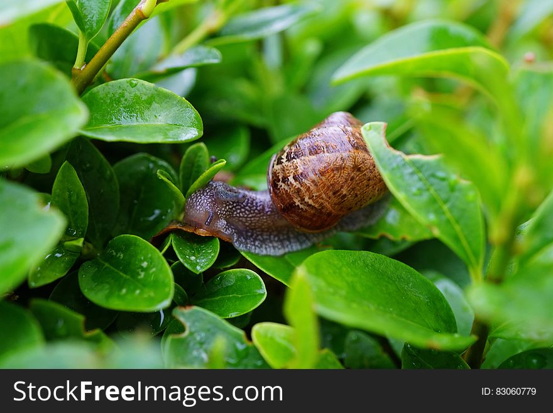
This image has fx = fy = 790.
1. Check whether the brown spiral shell seen at (325, 175) measures more than 1 centimeter from side to side.
(A) Yes
(B) No
(A) Yes
2. The green leaf seen at (431, 56) or the leaf stem seen at (81, 51), which one's closer?
(A) the green leaf
(B) the leaf stem
(B) the leaf stem
3. Order the brown spiral shell seen at (325, 175) and the wet leaf seen at (140, 114) by distance to the camera: which is closest?
(A) the brown spiral shell
(B) the wet leaf
(B) the wet leaf
